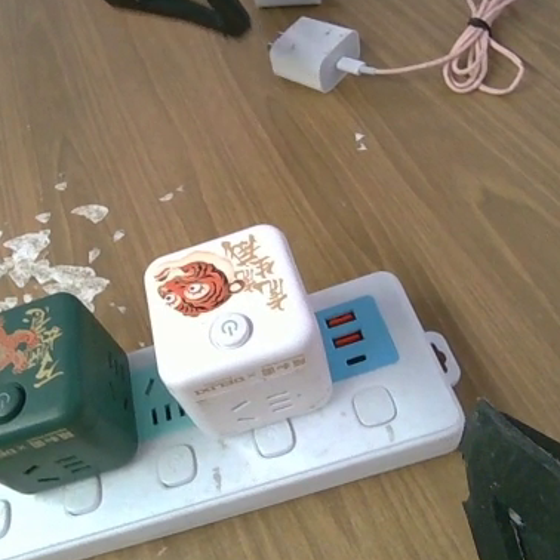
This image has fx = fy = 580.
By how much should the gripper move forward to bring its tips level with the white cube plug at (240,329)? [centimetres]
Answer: ~9 centimetres
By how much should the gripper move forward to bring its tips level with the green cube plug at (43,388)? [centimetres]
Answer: ~9 centimetres
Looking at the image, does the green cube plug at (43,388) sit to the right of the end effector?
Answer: no
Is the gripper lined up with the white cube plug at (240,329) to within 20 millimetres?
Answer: no
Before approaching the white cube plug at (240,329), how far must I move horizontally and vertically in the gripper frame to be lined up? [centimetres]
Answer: 1 centimetre right, 4 centimetres down
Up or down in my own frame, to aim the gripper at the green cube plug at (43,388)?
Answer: down
